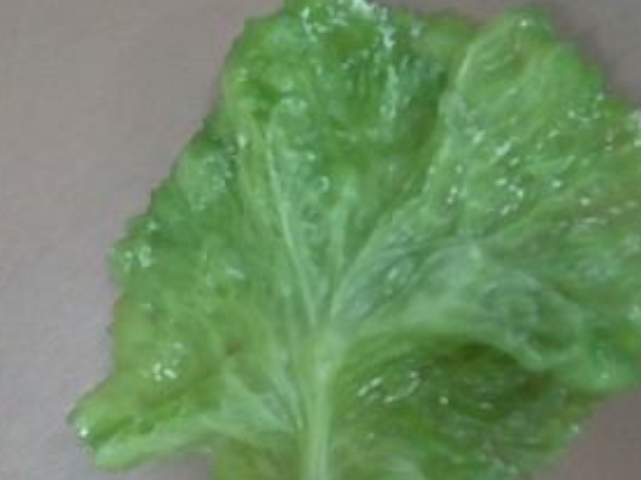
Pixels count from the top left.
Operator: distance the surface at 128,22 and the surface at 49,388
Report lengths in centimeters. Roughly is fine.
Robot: 9 cm
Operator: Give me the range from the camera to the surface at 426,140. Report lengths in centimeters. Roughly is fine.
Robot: 17 cm
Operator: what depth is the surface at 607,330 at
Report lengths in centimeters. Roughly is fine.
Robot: 17 cm
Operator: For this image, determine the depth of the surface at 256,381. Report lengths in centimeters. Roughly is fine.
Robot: 17 cm
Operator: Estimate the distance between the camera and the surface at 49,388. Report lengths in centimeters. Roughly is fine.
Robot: 21 cm
